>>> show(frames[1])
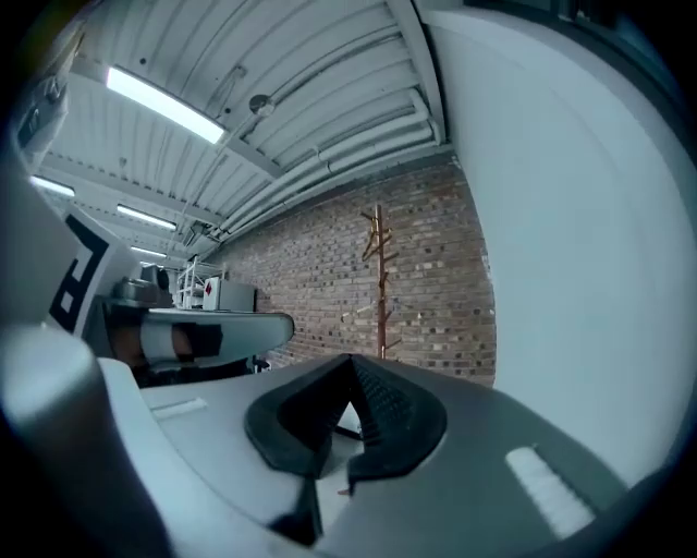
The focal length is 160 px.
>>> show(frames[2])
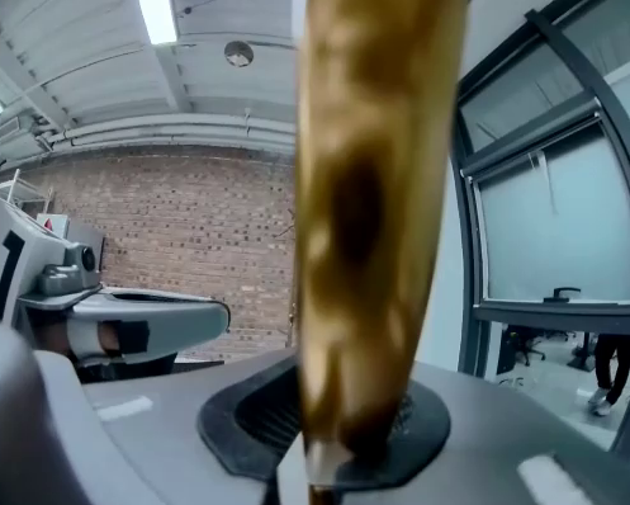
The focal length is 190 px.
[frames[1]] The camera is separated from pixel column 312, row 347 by 1.49 m.
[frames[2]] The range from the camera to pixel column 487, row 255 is 0.80 m.
